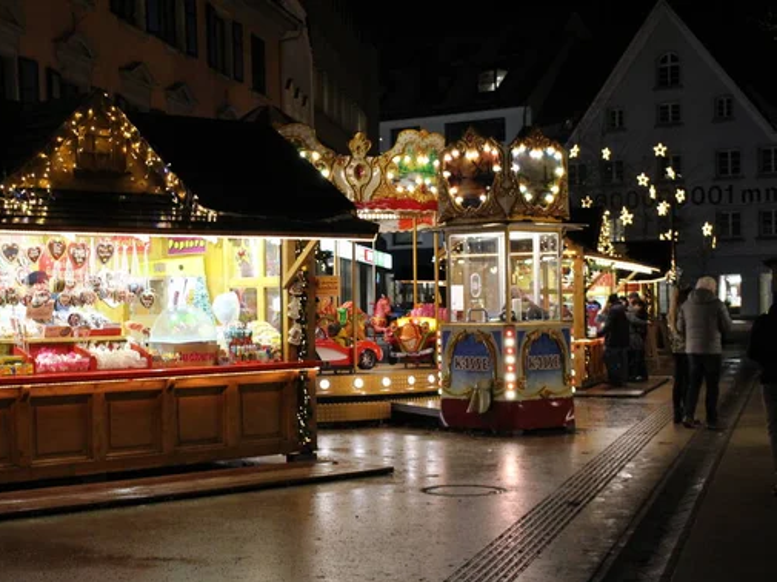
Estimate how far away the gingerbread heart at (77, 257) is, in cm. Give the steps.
Endpoints: (78, 242), (78, 268)
True size ≈ 28.6 cm
Apparent size = 268 − 242 = 26 px
Focal length ≈ 1230 px
Depth = focal length × true size / apparent size = 1230 × 28.6 / 26 = 1353.0 cm
